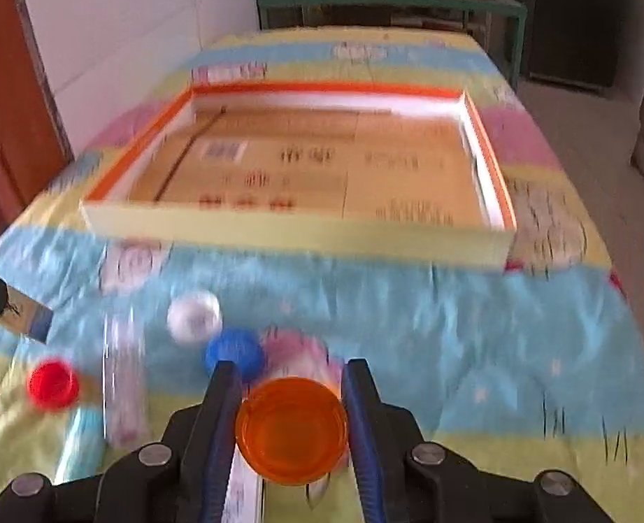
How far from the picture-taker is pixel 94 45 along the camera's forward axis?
415mm

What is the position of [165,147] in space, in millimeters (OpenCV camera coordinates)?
(-150, -110, 384)

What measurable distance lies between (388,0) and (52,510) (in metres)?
1.331

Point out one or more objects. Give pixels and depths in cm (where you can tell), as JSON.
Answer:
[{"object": "clear orange cap", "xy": [290, 431]}, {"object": "white box", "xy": [237, 514], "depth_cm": 15.2}]

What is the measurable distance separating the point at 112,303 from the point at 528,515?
0.840 feet

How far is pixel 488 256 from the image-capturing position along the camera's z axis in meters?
0.258

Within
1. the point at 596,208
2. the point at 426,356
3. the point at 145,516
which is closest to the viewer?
the point at 145,516

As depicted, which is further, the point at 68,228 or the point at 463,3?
the point at 463,3

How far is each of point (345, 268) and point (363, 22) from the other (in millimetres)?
1910

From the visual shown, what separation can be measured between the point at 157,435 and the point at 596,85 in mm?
2635

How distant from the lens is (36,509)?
0.178ft

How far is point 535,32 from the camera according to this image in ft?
5.913

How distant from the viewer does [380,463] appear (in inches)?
3.08

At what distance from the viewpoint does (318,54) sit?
0.608 m

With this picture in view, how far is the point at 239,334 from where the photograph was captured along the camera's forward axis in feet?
0.717

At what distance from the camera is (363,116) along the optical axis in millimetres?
422

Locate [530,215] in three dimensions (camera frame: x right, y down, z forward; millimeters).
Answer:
(162, -35, 304)

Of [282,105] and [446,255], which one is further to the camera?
[282,105]
